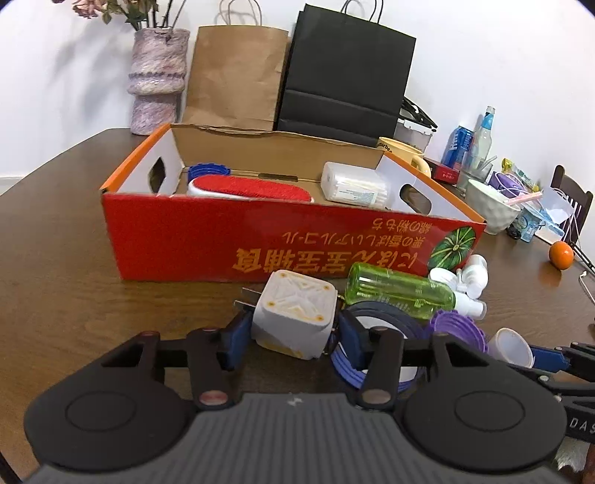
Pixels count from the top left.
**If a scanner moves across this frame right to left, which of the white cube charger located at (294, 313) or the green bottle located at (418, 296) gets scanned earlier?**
the green bottle

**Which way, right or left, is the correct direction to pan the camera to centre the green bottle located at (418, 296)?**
right

